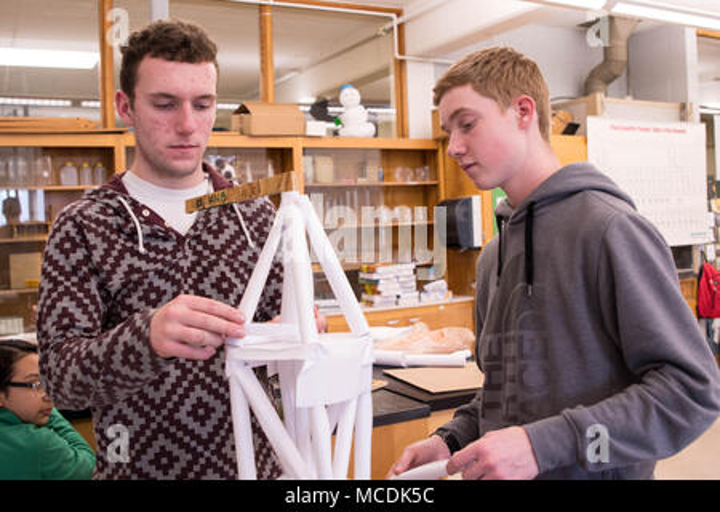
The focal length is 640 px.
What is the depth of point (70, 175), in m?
4.551
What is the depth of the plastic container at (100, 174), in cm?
462.1
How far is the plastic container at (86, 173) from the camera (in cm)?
458.6
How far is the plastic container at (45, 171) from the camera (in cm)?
451.6
